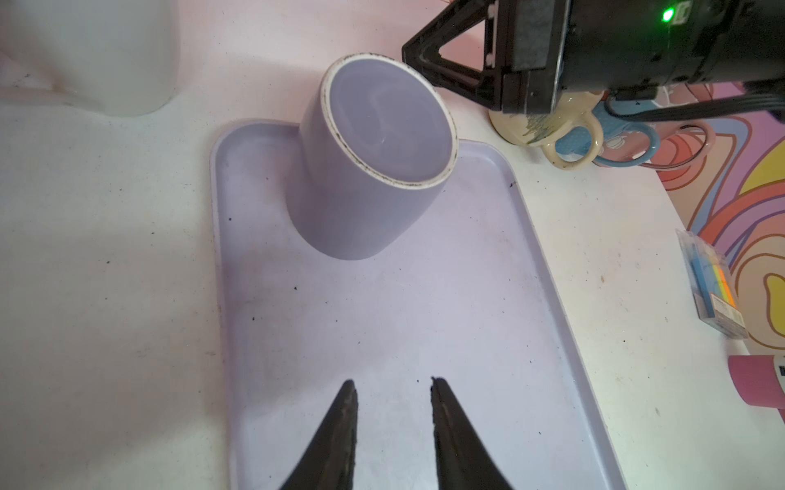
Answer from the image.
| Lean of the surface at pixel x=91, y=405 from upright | 90 deg |
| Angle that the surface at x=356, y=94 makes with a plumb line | 75 deg |
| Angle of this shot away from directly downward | 32 deg |
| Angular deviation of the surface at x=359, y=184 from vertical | 6 deg |
